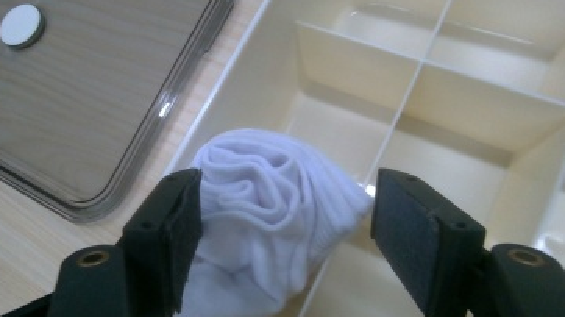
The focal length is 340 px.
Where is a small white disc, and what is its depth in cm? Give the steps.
Location: (22, 25)
Edges: (4, 43), (38, 9)
Apparent size = √((38 − 4)² + (43 − 9)²) = 48 px
Actual size ≈ 3.6 cm
Depth = focal length × actual size / apparent size = 340 × 3.6 / 48 = 25.5 cm
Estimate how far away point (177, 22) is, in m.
0.225
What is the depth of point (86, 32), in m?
0.241
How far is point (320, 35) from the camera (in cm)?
14.7
